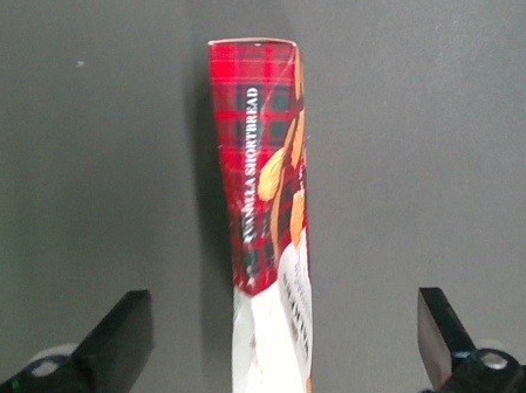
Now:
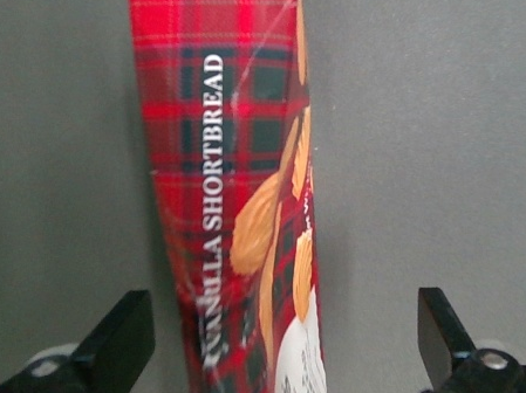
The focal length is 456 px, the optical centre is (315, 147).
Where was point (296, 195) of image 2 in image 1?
[294, 166]
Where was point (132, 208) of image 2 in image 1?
[185, 173]
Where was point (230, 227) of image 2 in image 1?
[258, 174]
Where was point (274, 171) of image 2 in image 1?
[281, 147]
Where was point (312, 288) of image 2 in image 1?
[303, 228]
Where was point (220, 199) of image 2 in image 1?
[254, 160]
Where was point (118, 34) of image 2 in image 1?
[179, 57]
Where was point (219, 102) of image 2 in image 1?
[255, 111]
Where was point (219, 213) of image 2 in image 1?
[253, 167]
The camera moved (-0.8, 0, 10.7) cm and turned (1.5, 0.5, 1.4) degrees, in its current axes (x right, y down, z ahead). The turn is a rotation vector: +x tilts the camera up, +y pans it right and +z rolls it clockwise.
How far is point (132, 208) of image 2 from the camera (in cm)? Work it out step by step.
Match in image 1: (185, 173)
Lens distortion: small
Without the rotation = (185, 173) rotated by (-1.5, -0.5, -1.4) degrees = (181, 188)
Disparity in x = 181 - 132 = 49 px
Pixels from centre = 181 - 315 = -134 px
Depth = (focal length · move right - pixels from centre · move ahead) / disparity = (456 · (-0.8) - (-134) · 10.7) / 49 = (-364.8 - (-1433.8)) / 49 = 1069 / 49 = 21.8 cm
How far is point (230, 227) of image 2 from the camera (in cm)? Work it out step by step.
Match in image 1: (258, 174)
Lens distortion: small
Without the rotation = (258, 174) rotated by (-1.5, -0.5, -1.4) degrees = (255, 187)
Disparity in y = 187 - 227 = -40 px
Pixels from centre = 187 - 147 = 40 px
Depth = (focal length · move down - pixels from centre · move ahead) / disparity = (456 · 0 - 40 · 10.7) / (-40) = (0 - 428) / (-40) = -428 / (-40) = 10.7 cm
